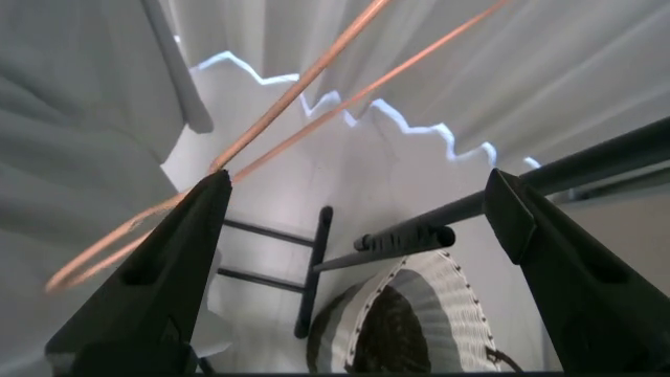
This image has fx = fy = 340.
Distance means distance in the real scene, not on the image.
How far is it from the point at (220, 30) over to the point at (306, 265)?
768 millimetres
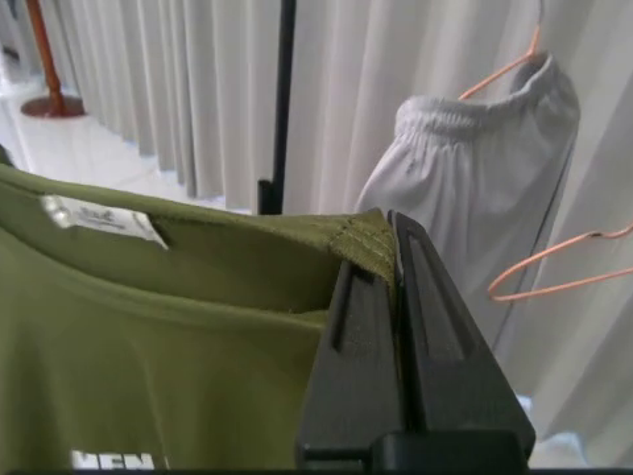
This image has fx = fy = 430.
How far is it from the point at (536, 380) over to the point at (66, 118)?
2798 millimetres
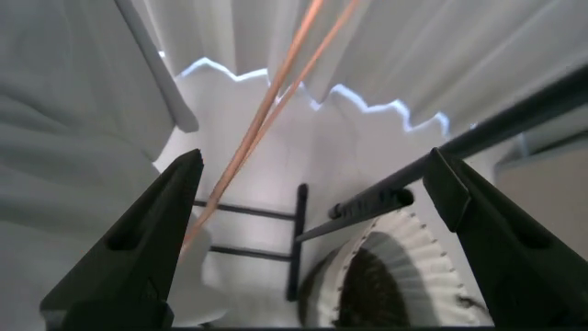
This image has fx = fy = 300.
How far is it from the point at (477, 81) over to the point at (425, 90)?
171 millimetres
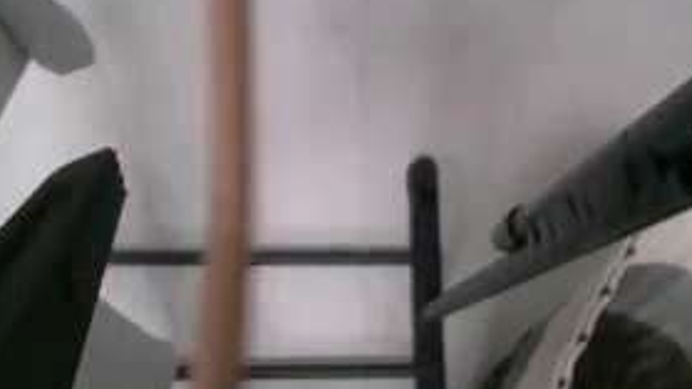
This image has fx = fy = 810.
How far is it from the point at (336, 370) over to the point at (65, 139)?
458 millimetres
